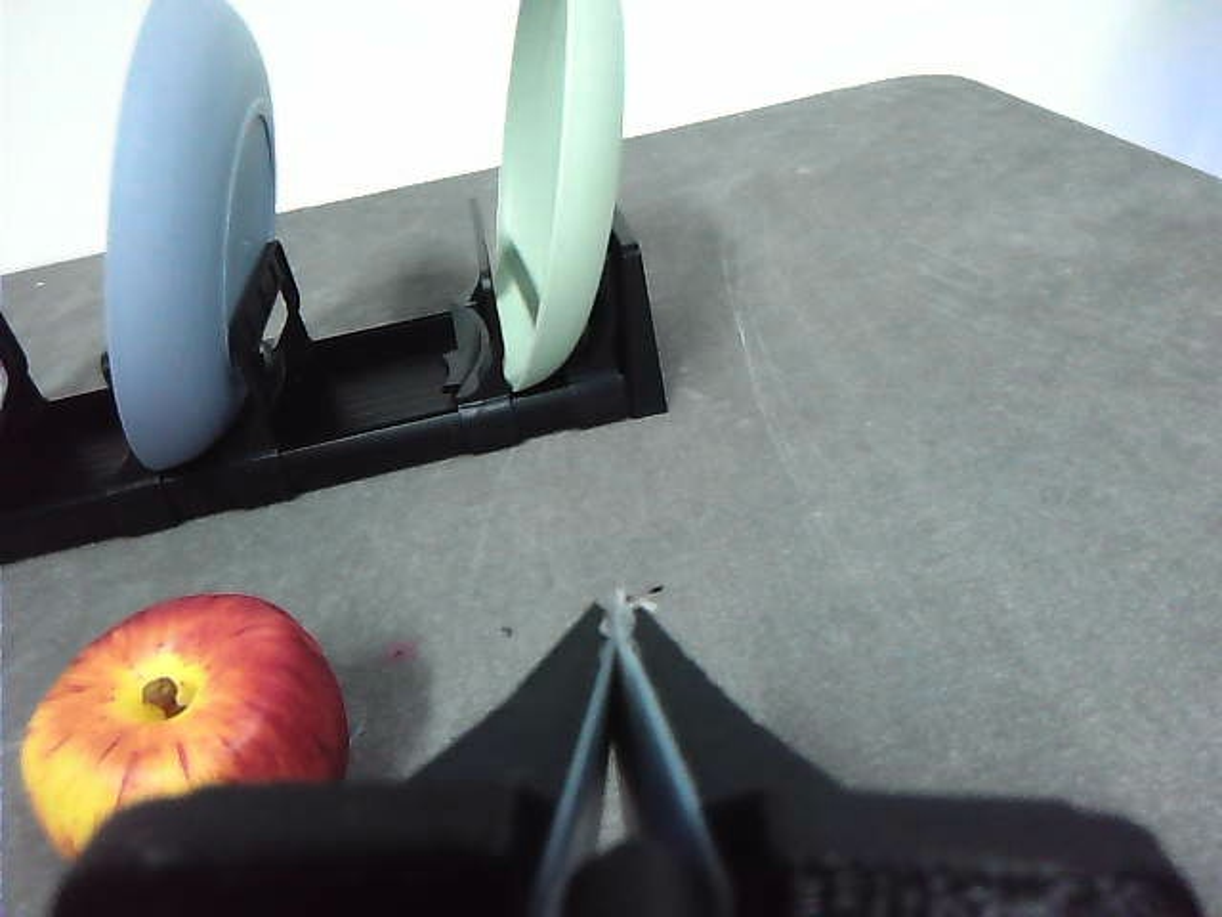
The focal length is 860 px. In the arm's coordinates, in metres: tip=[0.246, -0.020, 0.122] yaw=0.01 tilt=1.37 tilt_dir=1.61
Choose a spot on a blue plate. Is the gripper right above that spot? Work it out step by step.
Blue plate: pixel (188, 230)
Going straight down, the gripper lands: below the image
Error right in the image ≈ -0.143 m
Error up in the image ≈ 0.182 m
Image right, in the arm's axes = (cos(yaw), sin(yaw)) = (cos(0.01), sin(0.01)) = (1.000, 0.010)
Image up, in the arm's axes = (-sin(yaw), cos(yaw)) = (-0.010, 1.000)
Move = error right × image right + error up × image up = -0.143 × (1.000, 0.010) + 0.182 × (-0.010, 1.000) = (-0.145, 0.181) m
Goal = tip + move = (0.246, -0.020) + (-0.145, 0.181) = (0.101, 0.161) m
Distance to move = √((-0.145)² + 0.181²) = 0.232 m
Lined up (within 0.02 m)? 0.232 ≥ 0.02, so no
